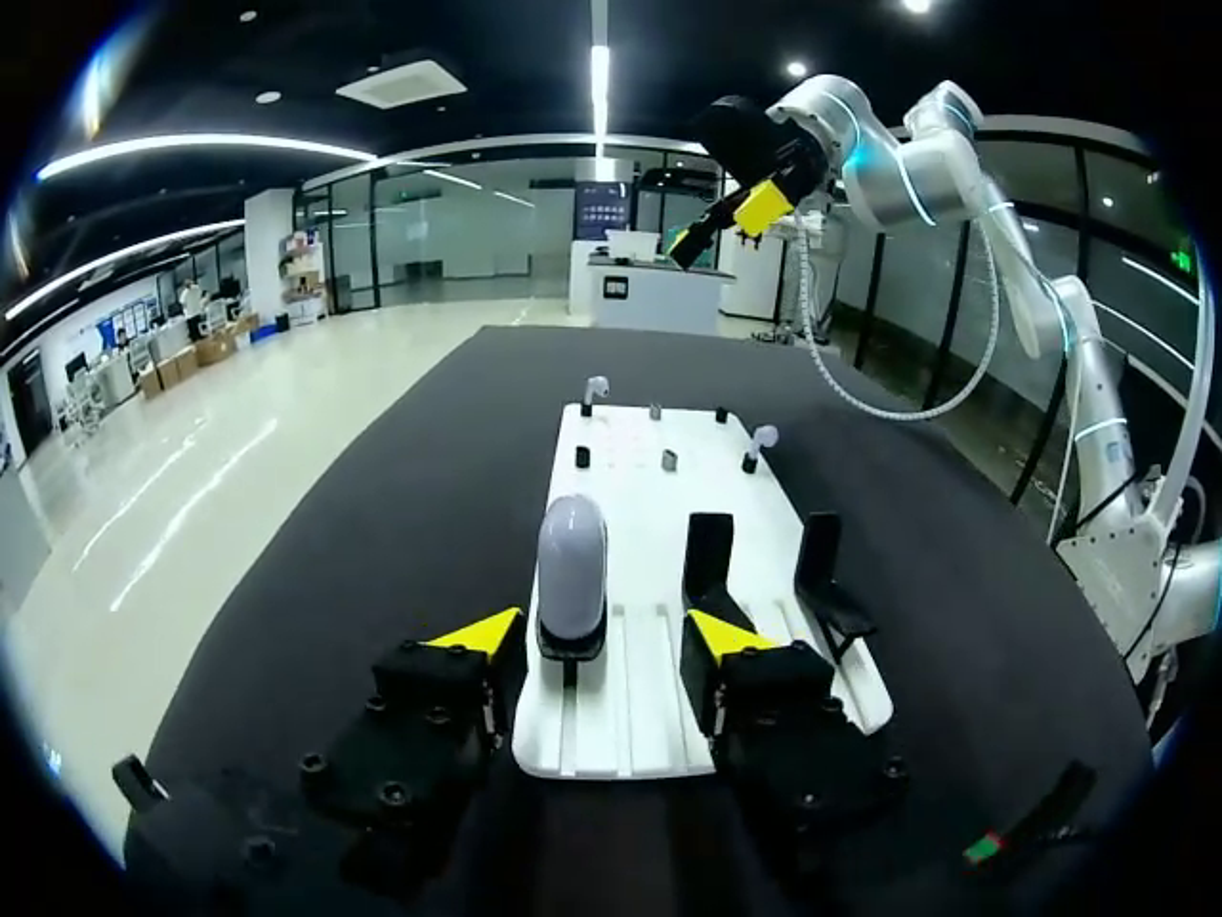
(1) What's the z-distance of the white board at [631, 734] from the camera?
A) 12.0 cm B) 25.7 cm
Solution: A
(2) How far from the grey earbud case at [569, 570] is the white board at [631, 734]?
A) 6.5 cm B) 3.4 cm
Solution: A
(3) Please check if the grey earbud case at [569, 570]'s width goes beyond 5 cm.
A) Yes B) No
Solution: B
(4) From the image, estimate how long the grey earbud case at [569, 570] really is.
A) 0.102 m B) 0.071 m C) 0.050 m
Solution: C
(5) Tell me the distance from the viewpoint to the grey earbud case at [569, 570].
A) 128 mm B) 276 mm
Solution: A
